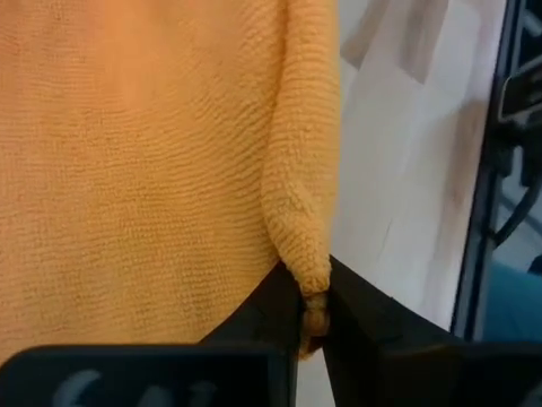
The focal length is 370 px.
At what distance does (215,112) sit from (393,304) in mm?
90

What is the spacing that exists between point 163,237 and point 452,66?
0.22 meters

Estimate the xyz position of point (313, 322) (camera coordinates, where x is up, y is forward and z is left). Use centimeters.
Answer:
(-2.8, 8.6, -1.0)

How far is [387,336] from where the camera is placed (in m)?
0.06

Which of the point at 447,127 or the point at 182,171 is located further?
the point at 447,127

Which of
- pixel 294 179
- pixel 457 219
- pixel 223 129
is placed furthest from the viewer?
pixel 457 219

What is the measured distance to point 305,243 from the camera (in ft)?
0.31

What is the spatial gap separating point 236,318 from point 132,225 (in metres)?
0.08

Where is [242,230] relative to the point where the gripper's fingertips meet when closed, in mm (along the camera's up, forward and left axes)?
(11, 13, 20)

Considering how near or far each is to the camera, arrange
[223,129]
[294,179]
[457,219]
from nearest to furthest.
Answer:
[294,179] → [223,129] → [457,219]

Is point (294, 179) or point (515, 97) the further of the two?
point (515, 97)

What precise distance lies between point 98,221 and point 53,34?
76 mm

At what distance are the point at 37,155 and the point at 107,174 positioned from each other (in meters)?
0.02

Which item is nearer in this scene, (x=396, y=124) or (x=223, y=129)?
(x=223, y=129)

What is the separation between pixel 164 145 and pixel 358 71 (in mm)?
122

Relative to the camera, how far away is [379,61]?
0.21m

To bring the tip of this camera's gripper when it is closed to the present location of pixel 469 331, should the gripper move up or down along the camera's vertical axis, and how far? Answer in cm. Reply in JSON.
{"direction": "down", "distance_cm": 4.4}

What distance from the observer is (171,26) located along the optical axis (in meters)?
0.14

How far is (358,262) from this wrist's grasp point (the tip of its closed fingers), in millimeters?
63

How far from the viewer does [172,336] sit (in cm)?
12.3

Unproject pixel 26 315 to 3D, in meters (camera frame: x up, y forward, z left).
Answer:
(-0.036, 0.115, 0.078)

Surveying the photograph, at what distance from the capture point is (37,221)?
12.3 centimetres

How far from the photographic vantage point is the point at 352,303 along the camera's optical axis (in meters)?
0.07

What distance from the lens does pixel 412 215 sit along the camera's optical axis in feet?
0.61

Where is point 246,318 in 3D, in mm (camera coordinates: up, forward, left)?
(-21, 67, 4)

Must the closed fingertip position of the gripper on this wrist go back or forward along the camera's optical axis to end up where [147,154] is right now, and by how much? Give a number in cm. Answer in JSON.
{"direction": "forward", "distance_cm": 2.8}

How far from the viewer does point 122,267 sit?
5.01 inches
